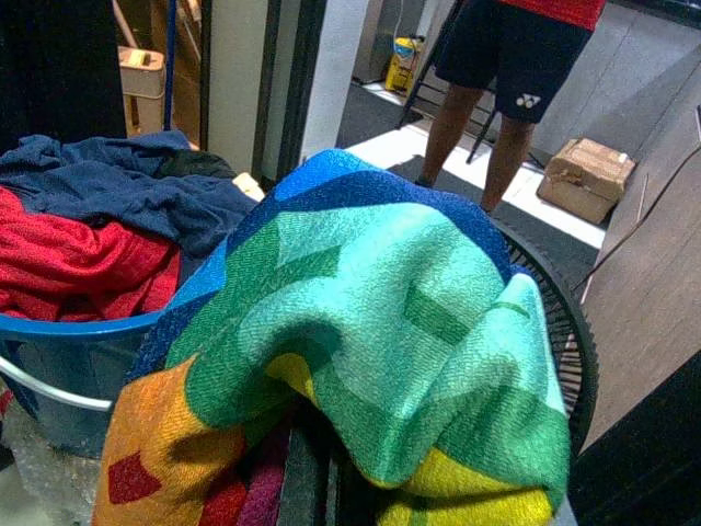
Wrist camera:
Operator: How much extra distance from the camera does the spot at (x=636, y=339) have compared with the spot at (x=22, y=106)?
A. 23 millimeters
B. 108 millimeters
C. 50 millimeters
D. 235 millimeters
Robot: D
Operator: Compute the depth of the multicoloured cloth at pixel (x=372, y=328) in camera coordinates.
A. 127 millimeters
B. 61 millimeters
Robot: B
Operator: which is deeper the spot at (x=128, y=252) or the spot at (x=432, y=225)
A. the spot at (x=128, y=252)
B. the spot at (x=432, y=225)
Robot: A
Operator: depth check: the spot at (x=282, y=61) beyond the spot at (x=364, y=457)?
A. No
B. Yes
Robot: B
